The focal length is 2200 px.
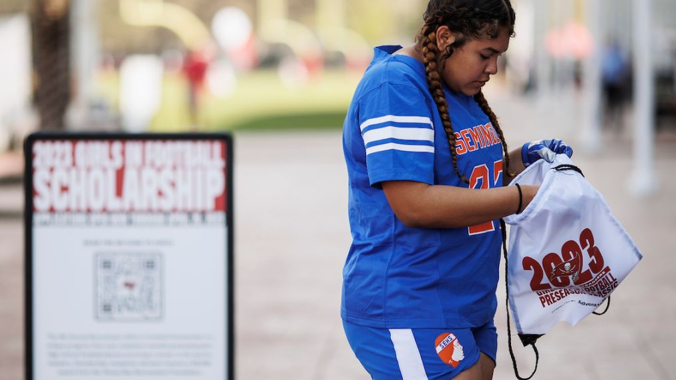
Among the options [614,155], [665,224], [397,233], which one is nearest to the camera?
[397,233]

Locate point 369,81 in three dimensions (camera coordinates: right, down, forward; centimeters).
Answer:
(8, -26, 533)

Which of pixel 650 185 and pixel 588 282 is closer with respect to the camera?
pixel 588 282

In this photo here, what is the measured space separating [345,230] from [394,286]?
62.8 feet

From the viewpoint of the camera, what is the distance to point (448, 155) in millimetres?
5365

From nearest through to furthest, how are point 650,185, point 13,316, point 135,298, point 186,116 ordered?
point 135,298 → point 13,316 → point 650,185 → point 186,116

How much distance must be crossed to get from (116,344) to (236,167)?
2851 cm

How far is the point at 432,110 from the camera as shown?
533 centimetres

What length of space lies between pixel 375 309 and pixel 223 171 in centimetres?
313

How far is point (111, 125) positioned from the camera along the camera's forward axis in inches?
1592

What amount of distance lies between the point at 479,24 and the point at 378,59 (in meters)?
0.42

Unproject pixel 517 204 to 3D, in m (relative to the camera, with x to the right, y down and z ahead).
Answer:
(0.43, 0.04, 5.34)

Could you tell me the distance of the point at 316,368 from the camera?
13.1 meters

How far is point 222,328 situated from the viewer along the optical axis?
861 centimetres

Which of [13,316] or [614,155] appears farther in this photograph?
[614,155]

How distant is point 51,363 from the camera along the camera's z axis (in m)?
8.57

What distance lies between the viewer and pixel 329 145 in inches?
1870

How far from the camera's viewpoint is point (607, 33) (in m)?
70.9

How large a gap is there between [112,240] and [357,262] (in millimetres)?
3187

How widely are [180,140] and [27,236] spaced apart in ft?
2.34

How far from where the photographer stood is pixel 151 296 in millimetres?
8652

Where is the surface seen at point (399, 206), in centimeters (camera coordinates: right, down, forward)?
(15, 4, 523)

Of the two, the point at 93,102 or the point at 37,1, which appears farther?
the point at 93,102
